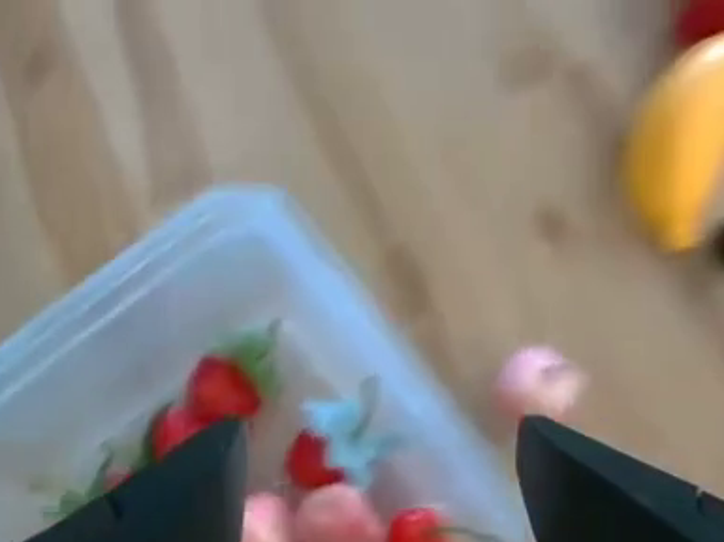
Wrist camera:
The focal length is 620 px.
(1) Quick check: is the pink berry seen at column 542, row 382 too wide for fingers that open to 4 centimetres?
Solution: No.
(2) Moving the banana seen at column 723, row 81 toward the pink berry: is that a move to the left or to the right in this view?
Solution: Left.
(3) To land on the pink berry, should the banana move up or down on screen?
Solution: Down.
